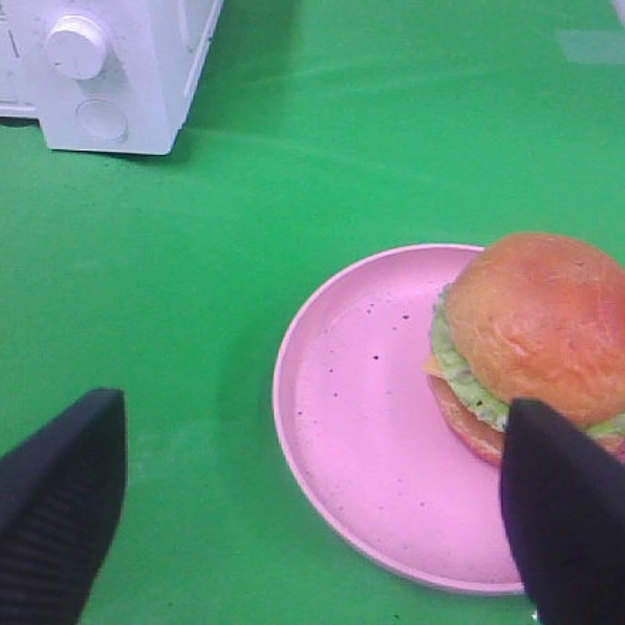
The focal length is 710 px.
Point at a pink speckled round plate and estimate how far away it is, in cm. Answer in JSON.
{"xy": [378, 441], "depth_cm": 39.5}
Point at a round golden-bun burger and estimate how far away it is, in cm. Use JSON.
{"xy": [547, 345], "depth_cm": 32.4}
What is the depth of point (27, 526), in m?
0.08
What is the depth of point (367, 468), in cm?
38.4
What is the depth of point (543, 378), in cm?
32.6
